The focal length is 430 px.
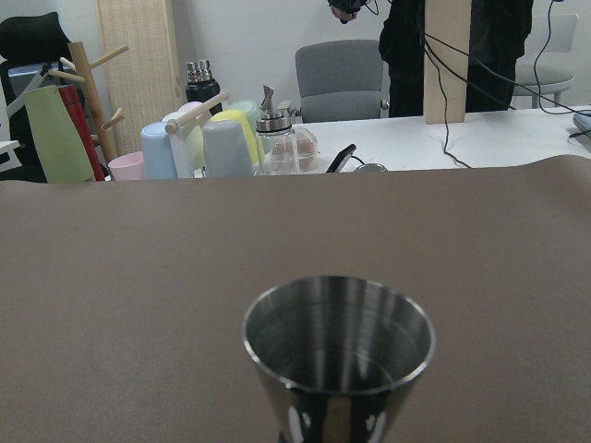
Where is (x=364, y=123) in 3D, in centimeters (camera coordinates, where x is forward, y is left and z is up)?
(116.4, -18.5, 27.3)

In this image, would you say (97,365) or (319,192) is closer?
(97,365)

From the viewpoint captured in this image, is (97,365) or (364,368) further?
(97,365)

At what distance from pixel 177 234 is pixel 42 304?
0.138 metres

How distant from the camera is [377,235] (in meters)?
0.401

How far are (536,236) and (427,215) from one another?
0.319 ft

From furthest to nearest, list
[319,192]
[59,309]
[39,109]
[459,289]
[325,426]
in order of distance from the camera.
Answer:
[39,109], [319,192], [59,309], [459,289], [325,426]

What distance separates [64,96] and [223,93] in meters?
0.263

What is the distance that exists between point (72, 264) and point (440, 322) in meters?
0.342

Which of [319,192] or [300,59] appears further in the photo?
[300,59]

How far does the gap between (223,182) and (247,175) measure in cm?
7.0

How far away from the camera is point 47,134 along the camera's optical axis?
65.5 cm

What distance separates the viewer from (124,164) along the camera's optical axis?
72.1cm

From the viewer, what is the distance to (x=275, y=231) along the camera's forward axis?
0.434 m

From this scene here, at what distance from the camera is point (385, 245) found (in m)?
0.386

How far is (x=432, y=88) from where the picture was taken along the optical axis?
104.4 cm

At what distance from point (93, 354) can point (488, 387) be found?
10.05 inches

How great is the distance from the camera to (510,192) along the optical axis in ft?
1.481

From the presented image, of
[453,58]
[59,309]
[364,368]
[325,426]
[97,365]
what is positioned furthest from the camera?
[453,58]

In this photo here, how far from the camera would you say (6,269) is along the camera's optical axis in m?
0.426

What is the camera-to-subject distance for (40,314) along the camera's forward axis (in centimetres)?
34.9

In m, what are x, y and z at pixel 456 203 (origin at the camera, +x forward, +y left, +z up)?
(0.443, -0.166, 0.021)

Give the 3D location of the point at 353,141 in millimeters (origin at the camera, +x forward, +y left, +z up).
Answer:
(1023, -136, 196)
